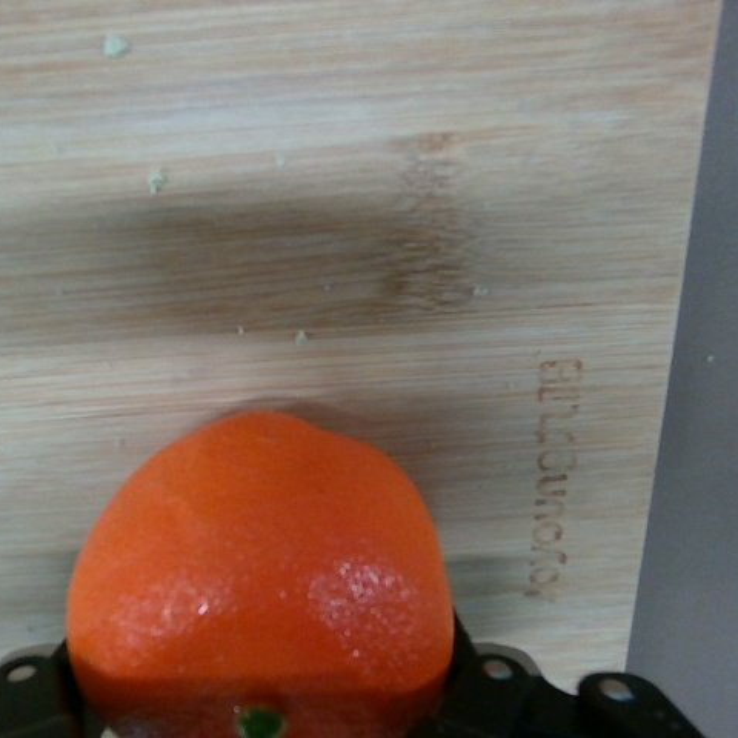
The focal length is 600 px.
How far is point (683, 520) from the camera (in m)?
0.163
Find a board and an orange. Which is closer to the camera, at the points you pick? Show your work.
Board: at (392, 222), depth ≈ 12.3 cm
Orange: at (259, 588), depth ≈ 9.8 cm
Comparison: 9.8 < 12.3
Closer: orange
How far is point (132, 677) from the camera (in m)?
0.100
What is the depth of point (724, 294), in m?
0.141
